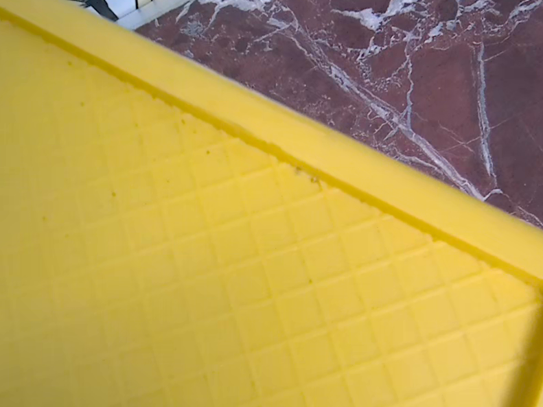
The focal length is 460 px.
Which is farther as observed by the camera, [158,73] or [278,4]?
[278,4]

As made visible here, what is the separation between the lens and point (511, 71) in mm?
413

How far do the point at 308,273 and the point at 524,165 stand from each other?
0.332m

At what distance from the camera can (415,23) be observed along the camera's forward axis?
16.68 inches

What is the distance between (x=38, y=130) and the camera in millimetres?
123

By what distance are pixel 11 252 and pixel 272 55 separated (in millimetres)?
324

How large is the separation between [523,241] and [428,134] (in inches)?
11.31

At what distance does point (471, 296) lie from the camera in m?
0.110

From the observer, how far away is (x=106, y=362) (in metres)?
0.102

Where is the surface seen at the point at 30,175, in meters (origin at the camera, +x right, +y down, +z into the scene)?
(-0.063, -0.006, 0.118)

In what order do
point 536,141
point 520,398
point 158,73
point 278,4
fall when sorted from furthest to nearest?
point 278,4, point 536,141, point 158,73, point 520,398

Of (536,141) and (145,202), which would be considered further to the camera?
(536,141)

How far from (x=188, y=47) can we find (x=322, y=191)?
31.7 cm

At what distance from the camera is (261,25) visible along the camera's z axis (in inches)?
16.29

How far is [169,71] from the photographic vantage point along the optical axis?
4.92 inches

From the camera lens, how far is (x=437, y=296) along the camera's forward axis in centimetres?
11.0

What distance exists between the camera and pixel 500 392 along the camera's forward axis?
102mm

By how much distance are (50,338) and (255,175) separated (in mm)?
63

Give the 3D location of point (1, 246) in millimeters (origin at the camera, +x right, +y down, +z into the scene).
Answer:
(-68, 10, 111)

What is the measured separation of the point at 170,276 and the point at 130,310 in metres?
0.012

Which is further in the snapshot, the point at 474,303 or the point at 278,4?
the point at 278,4

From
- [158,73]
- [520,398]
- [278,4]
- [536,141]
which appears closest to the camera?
[520,398]

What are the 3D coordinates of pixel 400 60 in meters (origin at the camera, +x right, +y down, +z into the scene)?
(0.105, -0.107, 0.410)
